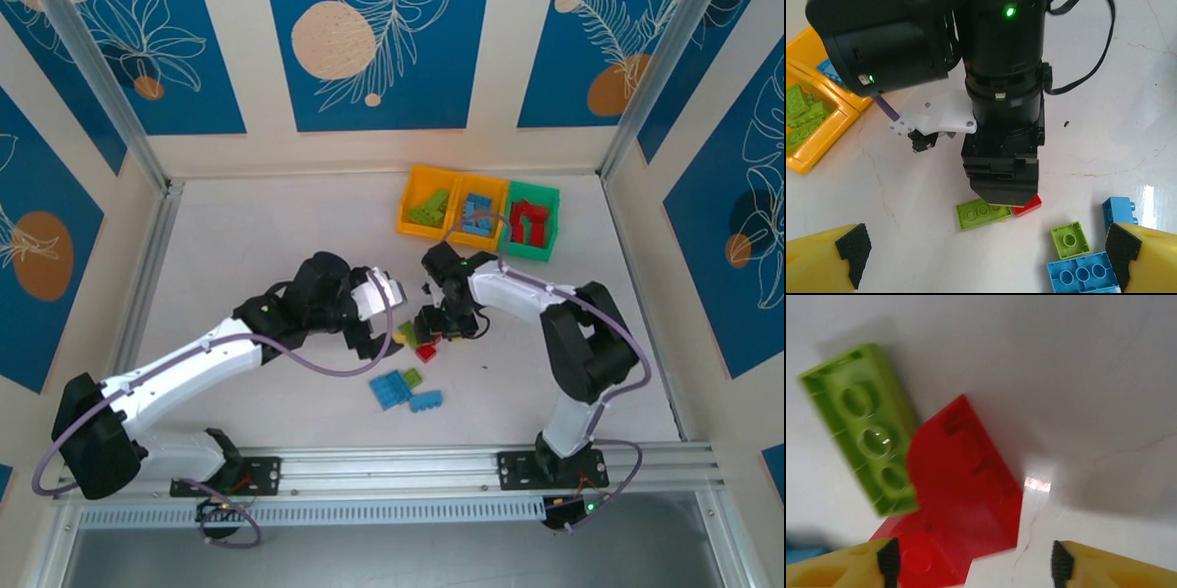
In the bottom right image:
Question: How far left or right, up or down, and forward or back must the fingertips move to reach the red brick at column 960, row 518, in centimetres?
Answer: 1 left / 2 up / 0 back

